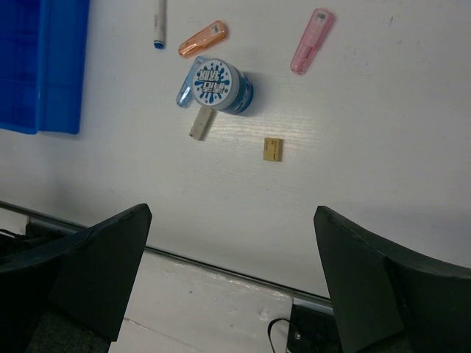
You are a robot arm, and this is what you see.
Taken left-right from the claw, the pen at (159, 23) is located 13.3 cm to the left.
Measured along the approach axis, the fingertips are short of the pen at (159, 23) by 40.9 cm.
